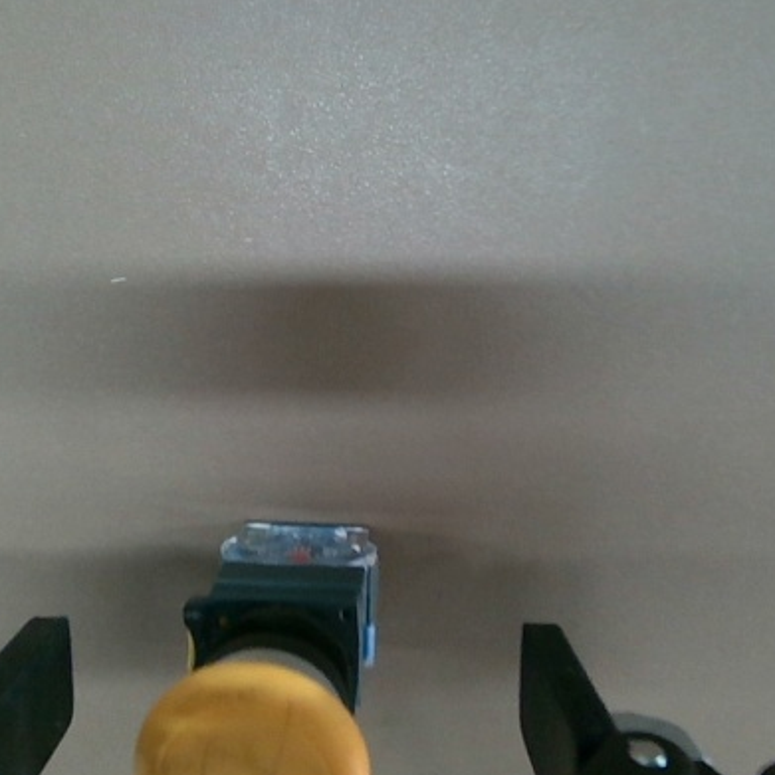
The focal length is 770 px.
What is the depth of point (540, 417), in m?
0.189
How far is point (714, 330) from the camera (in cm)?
18.4
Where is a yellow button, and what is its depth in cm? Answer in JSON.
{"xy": [250, 752], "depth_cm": 12.0}
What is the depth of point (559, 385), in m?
0.188
